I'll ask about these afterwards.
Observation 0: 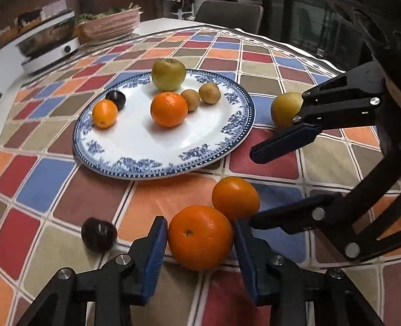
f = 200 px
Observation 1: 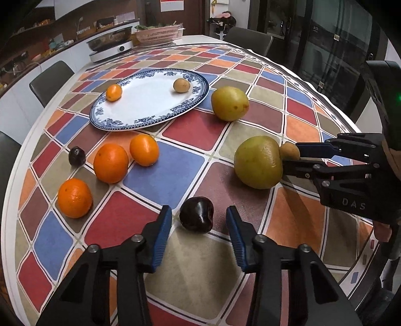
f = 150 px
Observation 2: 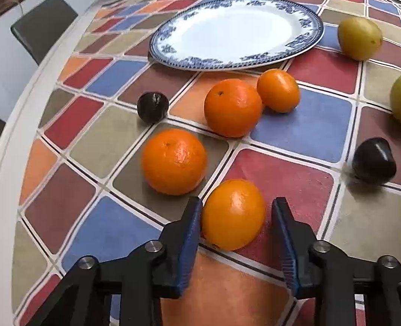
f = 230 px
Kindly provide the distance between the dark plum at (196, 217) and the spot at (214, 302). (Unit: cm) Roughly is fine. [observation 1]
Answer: 7 cm
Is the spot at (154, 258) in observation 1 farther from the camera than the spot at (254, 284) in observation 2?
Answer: nope
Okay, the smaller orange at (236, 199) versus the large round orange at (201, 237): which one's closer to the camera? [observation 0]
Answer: the large round orange
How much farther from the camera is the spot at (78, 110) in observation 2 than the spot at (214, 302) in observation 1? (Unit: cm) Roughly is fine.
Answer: 15 cm
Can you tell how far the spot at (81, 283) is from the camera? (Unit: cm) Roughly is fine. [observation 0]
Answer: 6 cm
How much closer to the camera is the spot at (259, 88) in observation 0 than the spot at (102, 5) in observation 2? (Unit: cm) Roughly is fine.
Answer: 31 cm
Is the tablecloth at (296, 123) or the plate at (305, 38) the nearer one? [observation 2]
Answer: the tablecloth
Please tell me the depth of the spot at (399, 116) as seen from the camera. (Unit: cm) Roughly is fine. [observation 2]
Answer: 12 cm
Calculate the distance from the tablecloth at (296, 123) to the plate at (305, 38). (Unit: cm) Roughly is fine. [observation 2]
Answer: 12 cm
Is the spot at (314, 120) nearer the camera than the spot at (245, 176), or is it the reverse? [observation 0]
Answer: the spot at (314, 120)
